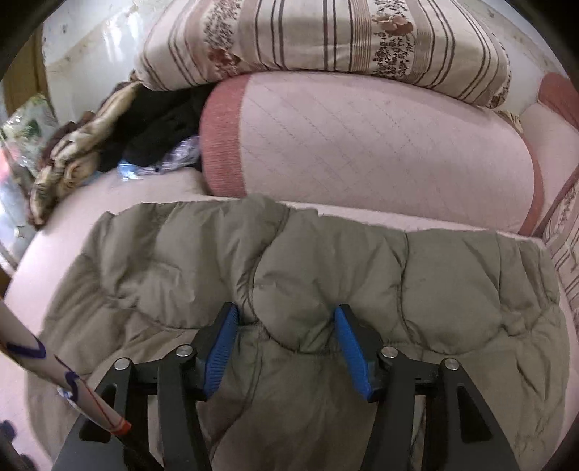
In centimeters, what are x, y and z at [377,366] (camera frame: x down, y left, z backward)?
(4.0, -3.1, -6.5)

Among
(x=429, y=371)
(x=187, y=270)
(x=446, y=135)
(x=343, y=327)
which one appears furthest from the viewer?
(x=446, y=135)

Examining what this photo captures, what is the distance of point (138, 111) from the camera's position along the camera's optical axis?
0.379 meters

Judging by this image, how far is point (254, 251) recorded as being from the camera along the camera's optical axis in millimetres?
124

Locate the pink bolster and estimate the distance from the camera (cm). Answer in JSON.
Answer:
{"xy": [380, 145], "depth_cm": 28.8}

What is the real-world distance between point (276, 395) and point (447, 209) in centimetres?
40.4

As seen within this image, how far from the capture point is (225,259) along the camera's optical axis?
123 mm

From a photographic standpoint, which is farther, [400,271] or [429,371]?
[400,271]

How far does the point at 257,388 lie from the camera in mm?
83

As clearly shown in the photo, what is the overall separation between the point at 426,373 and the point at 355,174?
1.018ft

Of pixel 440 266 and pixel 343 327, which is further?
pixel 440 266

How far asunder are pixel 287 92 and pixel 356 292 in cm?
32.2

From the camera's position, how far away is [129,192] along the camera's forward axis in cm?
35.9

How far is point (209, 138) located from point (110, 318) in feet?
1.121

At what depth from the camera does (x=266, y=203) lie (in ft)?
0.478

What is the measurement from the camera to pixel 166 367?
0.198ft

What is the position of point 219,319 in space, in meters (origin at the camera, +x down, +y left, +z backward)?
(0.031, 0.029, -0.092)

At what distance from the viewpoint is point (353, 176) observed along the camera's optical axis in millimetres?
321

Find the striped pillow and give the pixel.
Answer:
(326,40)
